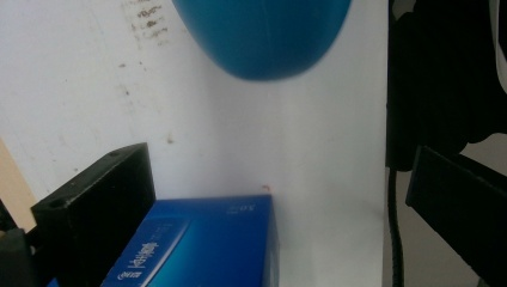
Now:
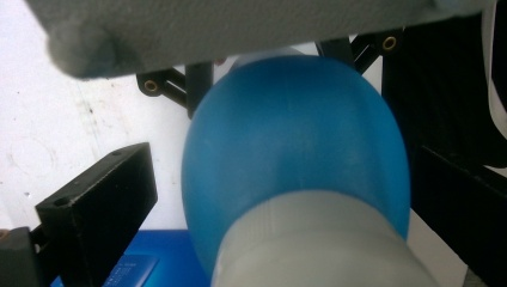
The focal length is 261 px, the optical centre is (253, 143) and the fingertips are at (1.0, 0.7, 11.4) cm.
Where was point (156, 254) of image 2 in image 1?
[188, 216]
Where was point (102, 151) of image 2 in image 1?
[137, 129]
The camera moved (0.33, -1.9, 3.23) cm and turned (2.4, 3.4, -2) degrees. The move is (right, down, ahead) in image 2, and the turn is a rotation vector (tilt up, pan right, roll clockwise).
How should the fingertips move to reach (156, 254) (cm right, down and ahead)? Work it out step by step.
Same point in image 1: (188, 216)
Lens distortion: small
Without the rotation = (188, 216) rotated by (-2.4, -3.4, 2) degrees = (168, 227)
Parallax in y = 227 - 254 = -27 px
Pixels from centre = 227 - 143 = 84 px
Depth = (focal length * move down - pixels from centre * move ahead) / parallax = (261 * (-1.9) - 84 * 3.23) / (-27) = (-495.9 - 271.32) / (-27) = -767.22 / (-27) = 28.4 cm
Right of the camera = (x - centre x) * depth / focal length = (156 - 253) * 28.4 / 261 = -10.6 cm
Down from the camera = (y - centre y) * depth / focal length = (254 - 143) * 28.4 / 261 = 12.1 cm
From the fingertips = (right, down, depth) - fingertips = (-10.6, 12.1, 28.4) - (1.0, 0.7, 11.4) = (-11.6, 11.4, 17.0) cm
Would the fingertips close on that exact spot? no
